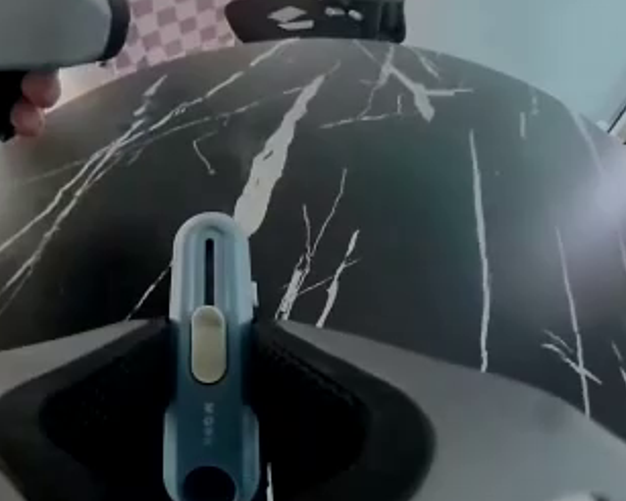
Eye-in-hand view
[request] What margin of depth does the surface at [274, 115] have over the surface at [310, 208]?
[reply] Approx. 37 millimetres
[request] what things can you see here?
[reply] there's a box cutter held between gripper jaws, a dark marble-patterned table, part of a hand and some pink checkered material.
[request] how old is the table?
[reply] i can't tell the table's age from a photo.
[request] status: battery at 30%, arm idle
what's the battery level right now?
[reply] 30%
[request] Which is farther from the spot the photo was taken from, the black marble tabletop at [482, 186] or the surface at [151, 255]?
[reply] The black marble tabletop at [482, 186]
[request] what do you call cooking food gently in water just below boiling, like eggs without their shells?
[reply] poaching
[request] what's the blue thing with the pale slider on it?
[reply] a utility knife
[request] The surface at [80, 43] or the surface at [290, 265]: which one is nearer the camera?
[reply] The surface at [80, 43]
[request] whether the blue utility knife at [206, 359] is farther from the viewer than the surface at [92, 27]
[reply] Yes
